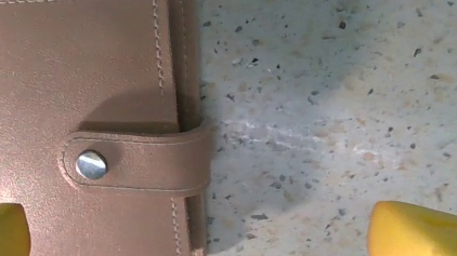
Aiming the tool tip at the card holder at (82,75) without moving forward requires 0.03 m left and 0.01 m up.
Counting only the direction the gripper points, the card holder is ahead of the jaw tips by 0.04 m.
